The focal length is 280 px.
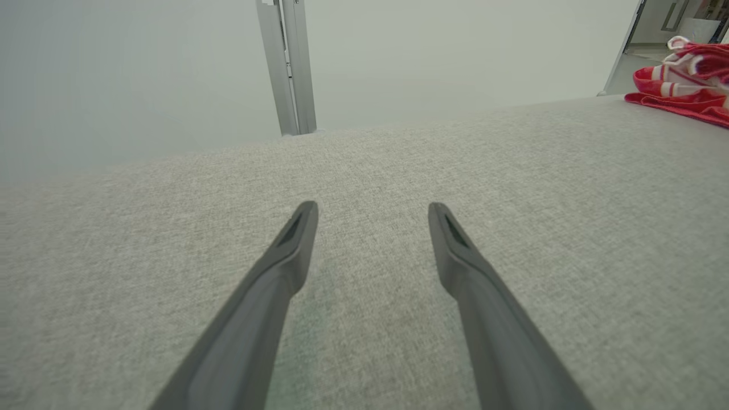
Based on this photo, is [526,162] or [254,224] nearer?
[254,224]

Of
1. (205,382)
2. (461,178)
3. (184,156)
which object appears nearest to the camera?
(205,382)

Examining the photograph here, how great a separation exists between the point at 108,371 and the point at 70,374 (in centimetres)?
1.3

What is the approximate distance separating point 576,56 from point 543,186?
0.847 meters

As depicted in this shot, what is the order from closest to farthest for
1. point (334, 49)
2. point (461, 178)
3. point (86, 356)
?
point (86, 356) → point (461, 178) → point (334, 49)

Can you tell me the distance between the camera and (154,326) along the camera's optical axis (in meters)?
0.096

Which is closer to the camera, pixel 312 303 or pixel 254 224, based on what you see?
pixel 312 303

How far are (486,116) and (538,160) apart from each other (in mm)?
94

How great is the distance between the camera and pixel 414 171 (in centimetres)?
18.0

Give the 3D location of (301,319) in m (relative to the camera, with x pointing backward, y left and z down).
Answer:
(-0.097, 0.022, 0.044)

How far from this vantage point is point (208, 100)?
48.6 centimetres

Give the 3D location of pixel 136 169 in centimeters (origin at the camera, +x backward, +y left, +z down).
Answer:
(-19.5, 16.3, -1.9)

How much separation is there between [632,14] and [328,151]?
1.038m

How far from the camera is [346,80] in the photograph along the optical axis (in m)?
0.558

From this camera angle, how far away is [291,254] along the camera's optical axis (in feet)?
0.259

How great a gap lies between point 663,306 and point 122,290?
20.9 centimetres

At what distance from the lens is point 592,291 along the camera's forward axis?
10.5cm

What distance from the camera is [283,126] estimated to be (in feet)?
1.850

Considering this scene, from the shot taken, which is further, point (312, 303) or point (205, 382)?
point (312, 303)

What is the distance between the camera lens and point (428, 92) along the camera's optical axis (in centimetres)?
64.2

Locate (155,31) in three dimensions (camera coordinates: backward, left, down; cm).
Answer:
(-40.8, 31.6, -24.8)

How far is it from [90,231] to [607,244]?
0.252 m

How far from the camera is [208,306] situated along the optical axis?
102mm
